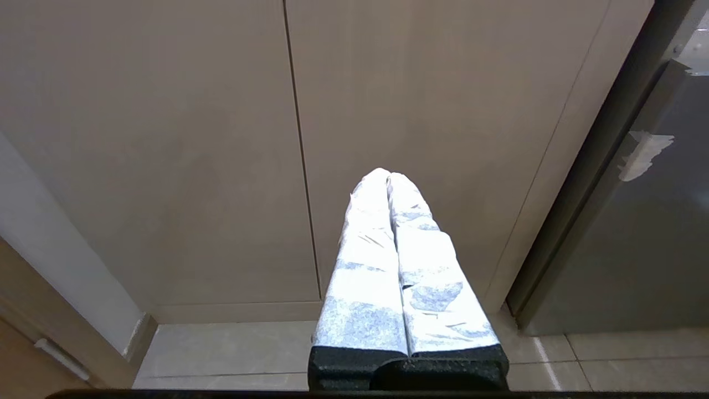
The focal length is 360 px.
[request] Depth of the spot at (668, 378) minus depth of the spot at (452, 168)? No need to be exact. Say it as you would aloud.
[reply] Twenty-three centimetres.
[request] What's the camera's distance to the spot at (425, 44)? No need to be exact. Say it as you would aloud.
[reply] Fifty-five centimetres.
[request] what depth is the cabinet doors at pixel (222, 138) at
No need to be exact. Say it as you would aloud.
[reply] Sixty-five centimetres.
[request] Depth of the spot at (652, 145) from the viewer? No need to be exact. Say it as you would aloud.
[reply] Fifty-nine centimetres.
